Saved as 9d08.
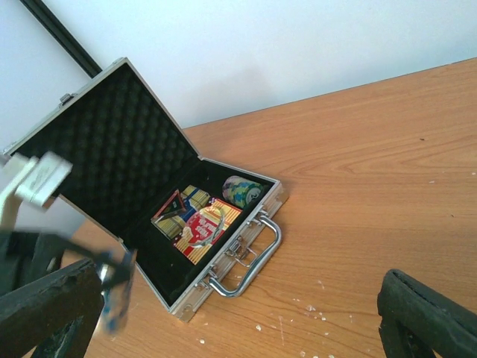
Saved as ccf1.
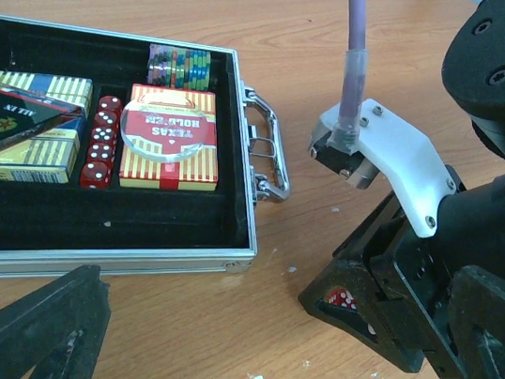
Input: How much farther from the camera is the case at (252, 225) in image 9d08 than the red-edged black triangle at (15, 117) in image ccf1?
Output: 12.4 cm
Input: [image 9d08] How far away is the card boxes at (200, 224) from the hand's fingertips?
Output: Around 30.8 cm
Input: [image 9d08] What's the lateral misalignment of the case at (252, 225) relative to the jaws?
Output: 1.3 cm to the right
